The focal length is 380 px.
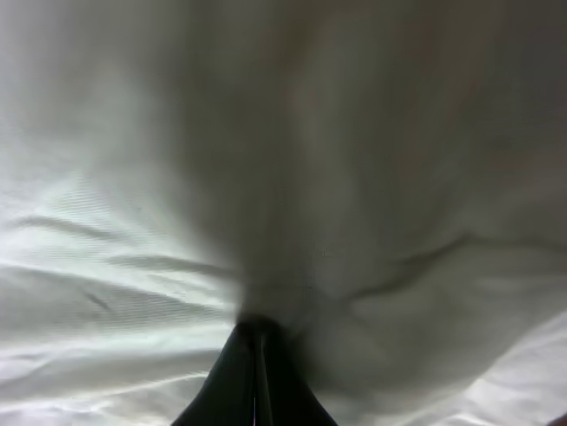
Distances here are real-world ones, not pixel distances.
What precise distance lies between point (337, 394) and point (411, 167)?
0.069 metres

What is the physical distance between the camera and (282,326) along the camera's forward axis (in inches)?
3.83

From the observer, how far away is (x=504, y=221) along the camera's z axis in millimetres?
85

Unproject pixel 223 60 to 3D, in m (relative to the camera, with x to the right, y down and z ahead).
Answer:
(-0.011, -0.028, 0.069)

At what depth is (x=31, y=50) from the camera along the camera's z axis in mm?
65

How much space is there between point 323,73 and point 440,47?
0.021 meters

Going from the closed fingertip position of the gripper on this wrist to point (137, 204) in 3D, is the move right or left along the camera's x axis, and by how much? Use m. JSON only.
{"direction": "left", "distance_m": 0.025}

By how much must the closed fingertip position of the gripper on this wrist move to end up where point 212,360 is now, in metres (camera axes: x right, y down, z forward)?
(-0.013, 0.005, 0.007)

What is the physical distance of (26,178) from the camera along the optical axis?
7.9 cm

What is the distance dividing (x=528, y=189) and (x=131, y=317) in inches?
3.76

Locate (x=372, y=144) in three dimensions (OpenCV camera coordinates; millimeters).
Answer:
(17, -13, 77)

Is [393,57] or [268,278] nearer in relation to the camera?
[393,57]

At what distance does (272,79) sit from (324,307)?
0.054 meters

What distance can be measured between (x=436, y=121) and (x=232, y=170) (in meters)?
0.041

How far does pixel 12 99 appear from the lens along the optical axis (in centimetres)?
7.0

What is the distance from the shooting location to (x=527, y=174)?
0.265ft

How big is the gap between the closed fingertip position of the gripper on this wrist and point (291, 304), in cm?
1.5

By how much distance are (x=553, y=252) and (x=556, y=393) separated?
0.045 meters

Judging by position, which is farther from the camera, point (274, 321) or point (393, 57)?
point (274, 321)

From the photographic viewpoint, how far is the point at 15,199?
0.267 ft

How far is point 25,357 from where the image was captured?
0.104 m

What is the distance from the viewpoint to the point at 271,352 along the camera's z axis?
76 millimetres

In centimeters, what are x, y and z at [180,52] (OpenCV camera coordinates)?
(-1.9, -2.9, 6.8)

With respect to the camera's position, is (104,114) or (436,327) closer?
(104,114)
